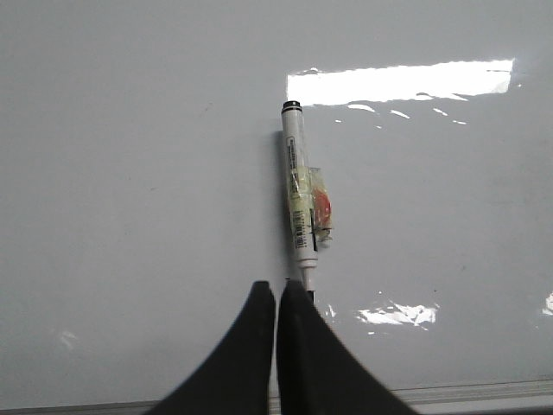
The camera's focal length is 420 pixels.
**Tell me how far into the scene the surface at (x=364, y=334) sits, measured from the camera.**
10.7 inches

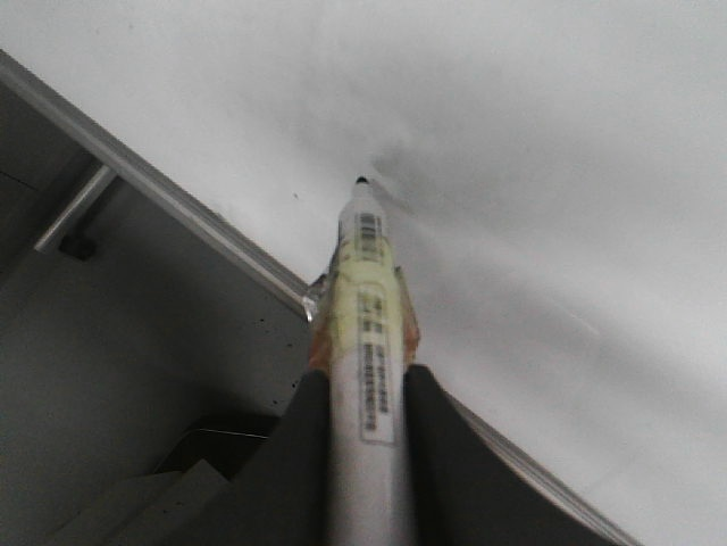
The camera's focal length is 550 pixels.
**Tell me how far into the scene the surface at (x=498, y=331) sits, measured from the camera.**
8.0 inches

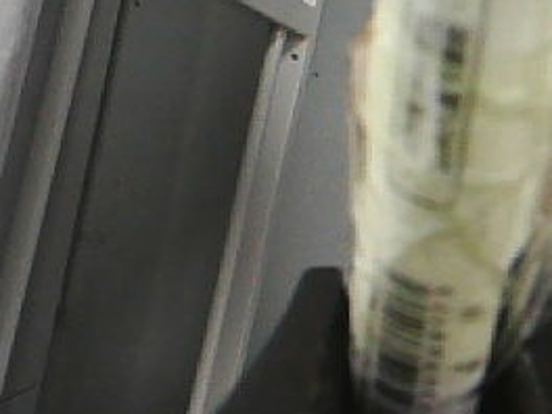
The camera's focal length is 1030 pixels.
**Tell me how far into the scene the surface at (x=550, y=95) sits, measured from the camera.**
2.9 inches

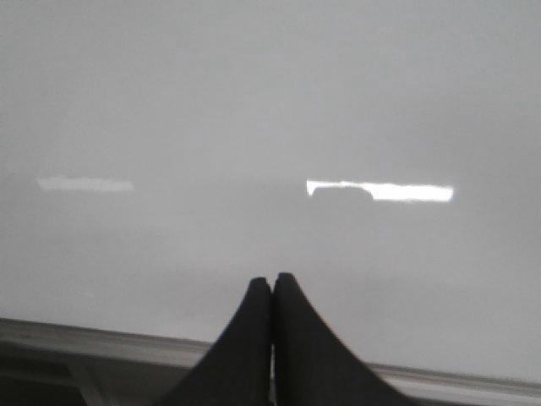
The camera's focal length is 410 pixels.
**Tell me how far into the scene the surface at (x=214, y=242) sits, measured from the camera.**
11.5 inches

